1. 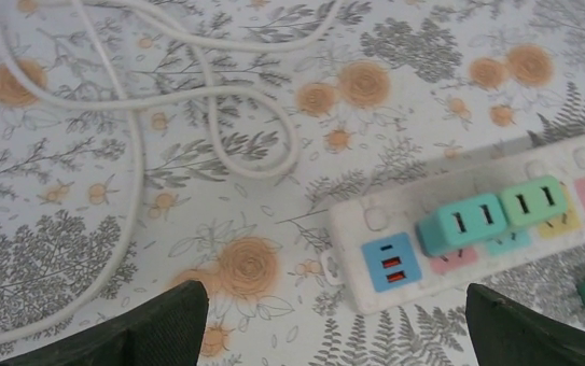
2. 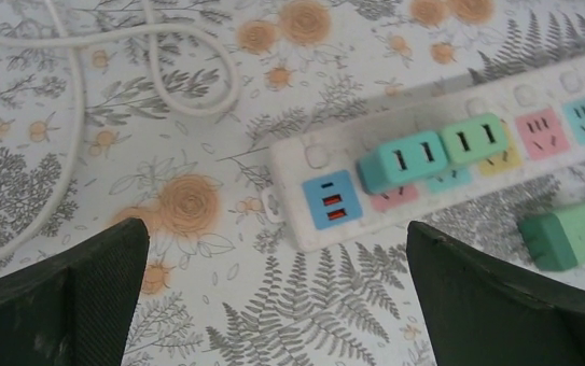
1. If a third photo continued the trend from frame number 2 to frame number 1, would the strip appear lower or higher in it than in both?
lower
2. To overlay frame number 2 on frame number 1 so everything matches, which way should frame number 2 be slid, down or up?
down
